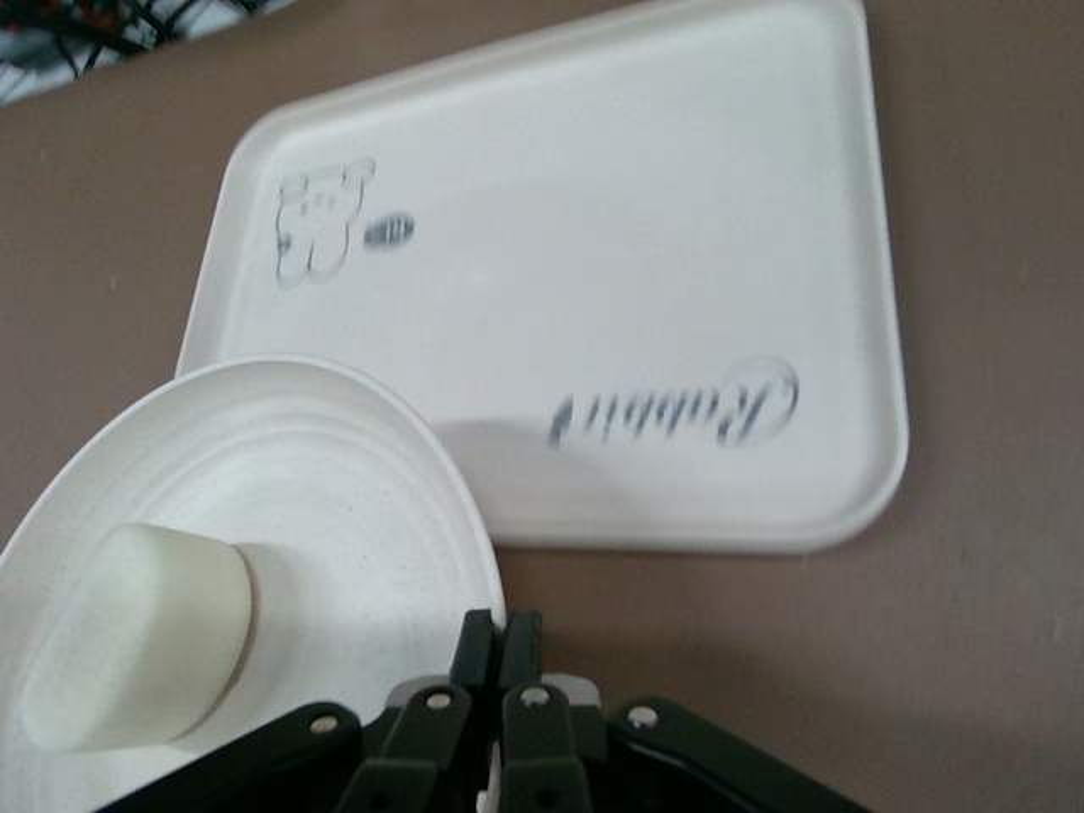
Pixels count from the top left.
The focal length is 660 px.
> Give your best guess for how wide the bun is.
5.1 centimetres
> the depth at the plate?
20.9 centimetres
